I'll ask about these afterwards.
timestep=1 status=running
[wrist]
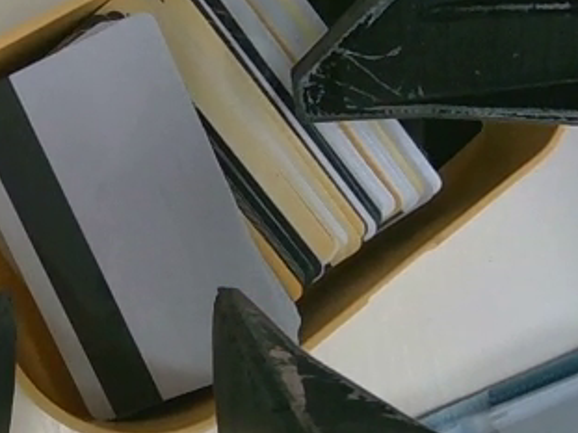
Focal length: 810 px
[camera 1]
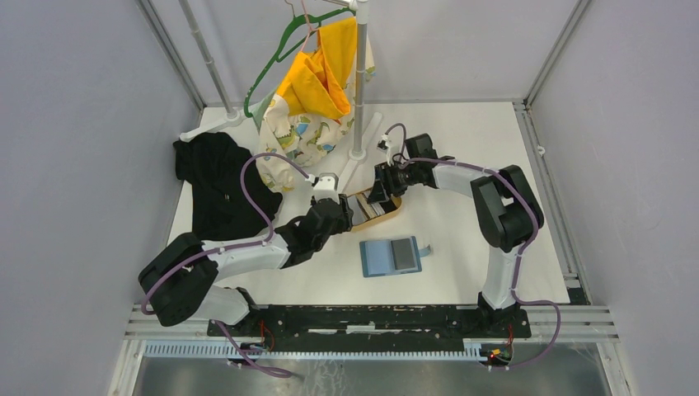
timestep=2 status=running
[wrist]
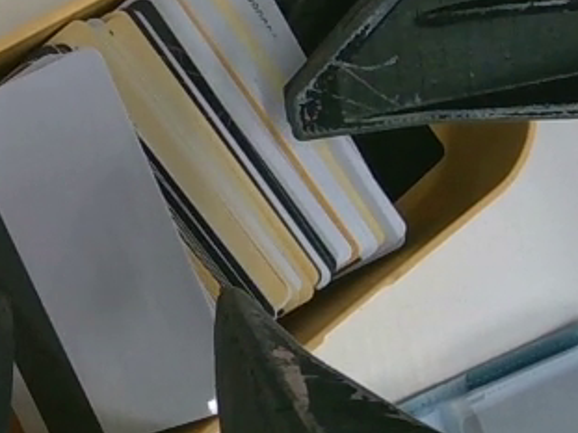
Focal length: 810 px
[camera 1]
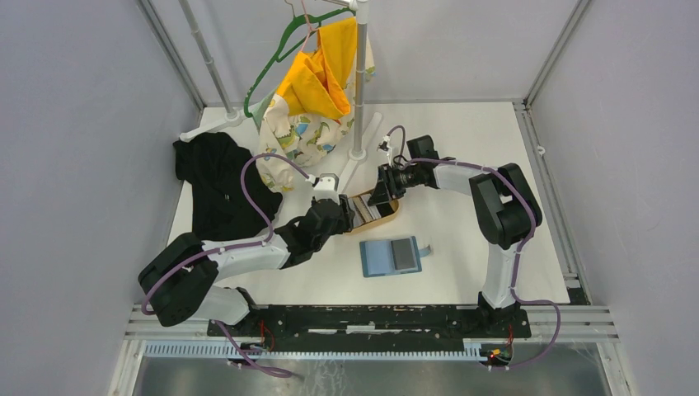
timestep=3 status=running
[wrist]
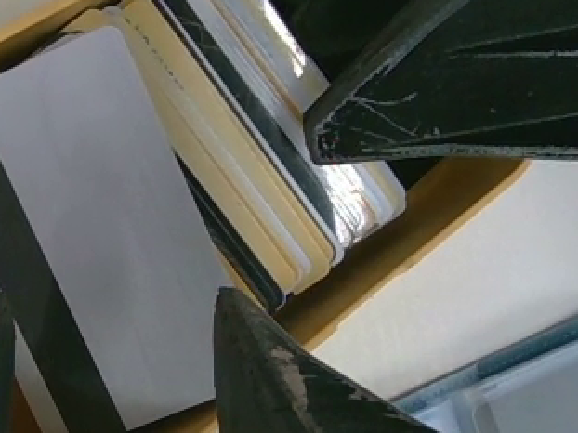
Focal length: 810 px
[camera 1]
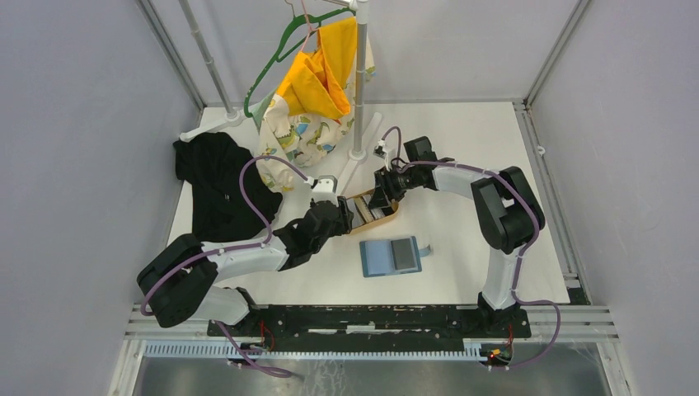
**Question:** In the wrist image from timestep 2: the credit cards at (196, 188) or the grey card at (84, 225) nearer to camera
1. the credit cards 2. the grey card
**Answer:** 2. the grey card

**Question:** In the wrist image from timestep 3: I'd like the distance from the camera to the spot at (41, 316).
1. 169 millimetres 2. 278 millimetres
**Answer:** 1. 169 millimetres

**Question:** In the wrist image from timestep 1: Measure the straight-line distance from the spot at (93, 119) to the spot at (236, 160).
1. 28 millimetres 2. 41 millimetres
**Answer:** 2. 41 millimetres

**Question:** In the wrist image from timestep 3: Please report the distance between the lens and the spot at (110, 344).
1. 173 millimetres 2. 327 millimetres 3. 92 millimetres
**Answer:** 1. 173 millimetres

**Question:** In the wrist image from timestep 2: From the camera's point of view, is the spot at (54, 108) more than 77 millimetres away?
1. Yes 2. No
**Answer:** 1. Yes

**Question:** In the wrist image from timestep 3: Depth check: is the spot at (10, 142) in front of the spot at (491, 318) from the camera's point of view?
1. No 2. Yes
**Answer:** 2. Yes

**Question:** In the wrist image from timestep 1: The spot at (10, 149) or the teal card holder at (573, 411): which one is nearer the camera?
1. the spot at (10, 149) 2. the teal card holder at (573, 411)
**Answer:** 1. the spot at (10, 149)

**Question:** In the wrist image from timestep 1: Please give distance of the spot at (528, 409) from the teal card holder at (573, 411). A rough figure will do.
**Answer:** 16 millimetres.

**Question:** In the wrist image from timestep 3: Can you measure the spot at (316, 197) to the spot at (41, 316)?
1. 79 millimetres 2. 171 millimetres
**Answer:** 1. 79 millimetres

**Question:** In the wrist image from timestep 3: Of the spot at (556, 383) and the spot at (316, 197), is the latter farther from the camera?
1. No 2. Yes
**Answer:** 1. No

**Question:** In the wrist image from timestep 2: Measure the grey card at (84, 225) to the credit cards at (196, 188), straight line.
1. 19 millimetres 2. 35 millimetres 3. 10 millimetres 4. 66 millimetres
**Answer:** 2. 35 millimetres

